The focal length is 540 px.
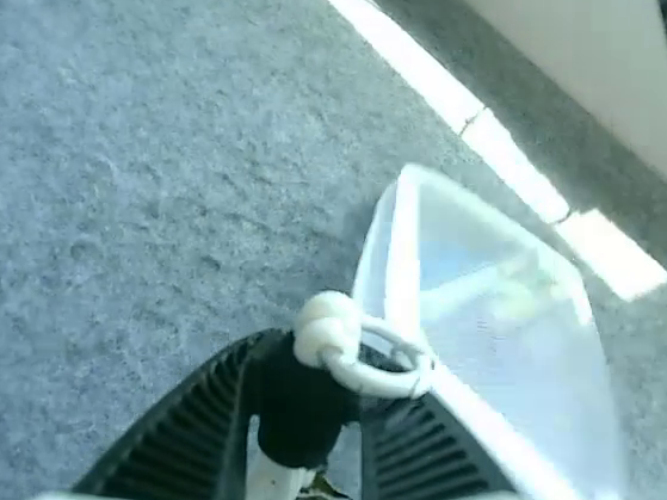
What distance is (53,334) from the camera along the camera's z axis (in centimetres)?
21.7

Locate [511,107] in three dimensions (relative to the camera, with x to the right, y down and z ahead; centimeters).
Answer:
(13.9, -11.1, 41.9)

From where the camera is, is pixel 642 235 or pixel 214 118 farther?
pixel 642 235

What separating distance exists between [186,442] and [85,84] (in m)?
0.25

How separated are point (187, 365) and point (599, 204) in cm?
31.8

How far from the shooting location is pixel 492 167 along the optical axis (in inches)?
14.68

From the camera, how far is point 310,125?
12.95 inches

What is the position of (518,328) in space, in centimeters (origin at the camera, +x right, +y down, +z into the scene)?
(9.8, 4.2, 28.4)

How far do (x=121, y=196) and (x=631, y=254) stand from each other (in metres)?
0.34

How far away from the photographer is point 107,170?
263mm

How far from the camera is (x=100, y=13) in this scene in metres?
0.31

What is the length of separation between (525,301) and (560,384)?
4.6cm

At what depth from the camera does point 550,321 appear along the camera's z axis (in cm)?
29.3

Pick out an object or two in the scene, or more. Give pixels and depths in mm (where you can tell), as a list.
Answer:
- white zipper pull ring [358, 352]
- pouch [492, 300]: 288 mm

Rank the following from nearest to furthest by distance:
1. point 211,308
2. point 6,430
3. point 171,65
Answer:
point 6,430, point 211,308, point 171,65

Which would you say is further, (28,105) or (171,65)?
(171,65)

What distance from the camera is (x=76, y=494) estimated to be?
0.241ft

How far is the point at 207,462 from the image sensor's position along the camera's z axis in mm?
87
